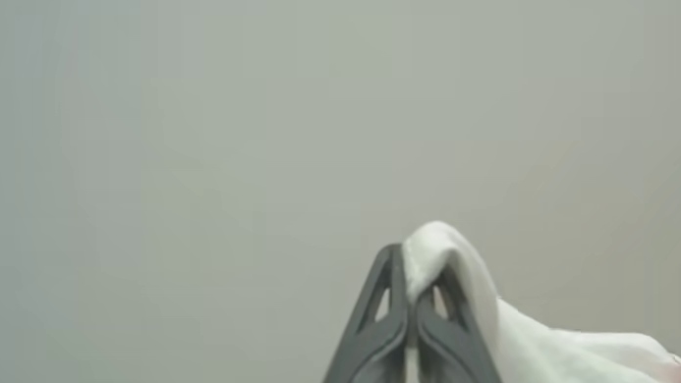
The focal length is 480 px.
dist the spot at (365, 107) to the spot at (45, 286) (m)?
Answer: 0.373
How far does the spot at (56, 286) lie from the point of view of this shot (m)?
Answer: 0.503
Estimate depth: the spot at (45, 286). In m, please.
Answer: 0.503
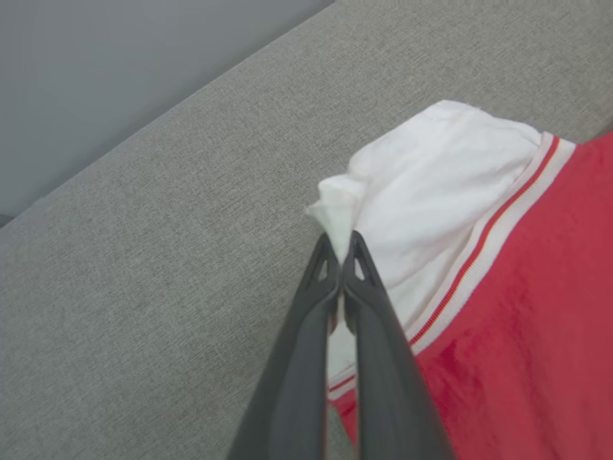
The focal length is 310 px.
dist the spot at (78, 233) to the spot at (57, 420) (m)?
Answer: 0.105
How far does the spot at (198, 71) lie from the point of view of this shot (m)?
Answer: 0.409
Estimate depth: the spot at (57, 420). In m, please.
Answer: 0.171
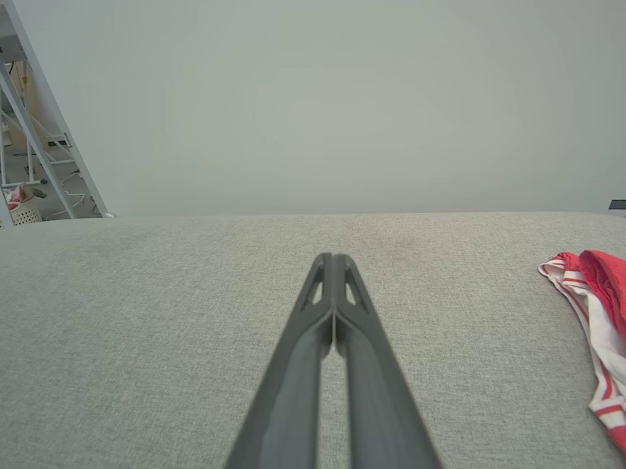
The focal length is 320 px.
dist the spot at (591, 314) to the spot at (129, 28) (m)?
Answer: 0.800
How far does the spot at (591, 314) lie from the point of view of this shot (m)?
Answer: 0.232
Estimate depth: the spot at (129, 28). In m, please.
Answer: 0.594
